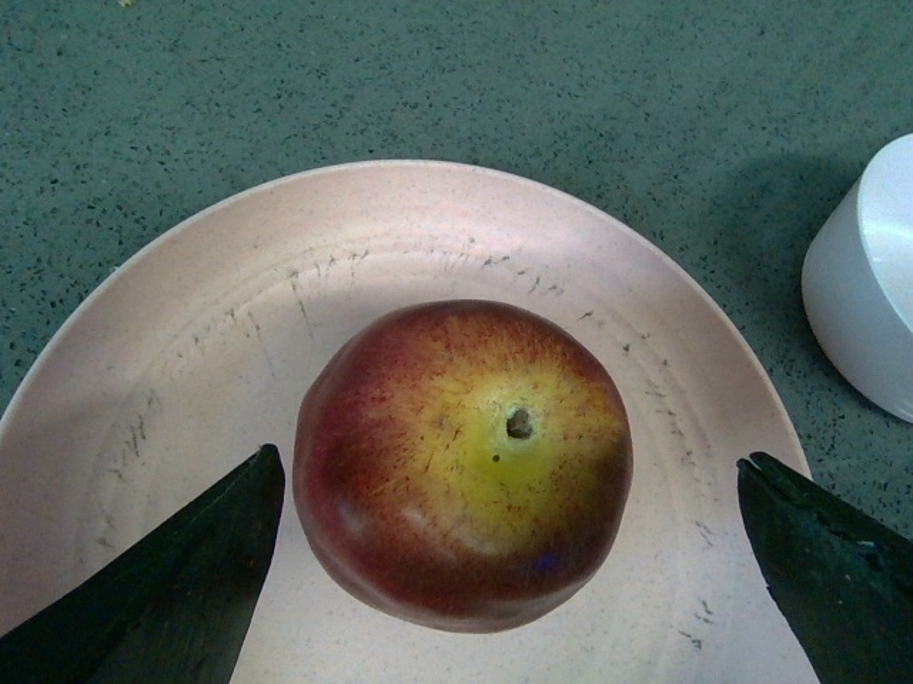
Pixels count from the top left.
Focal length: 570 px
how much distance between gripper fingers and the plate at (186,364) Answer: 12.0 cm
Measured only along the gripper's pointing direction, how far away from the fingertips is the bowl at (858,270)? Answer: 9.5 cm
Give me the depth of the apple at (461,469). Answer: 10.5 cm
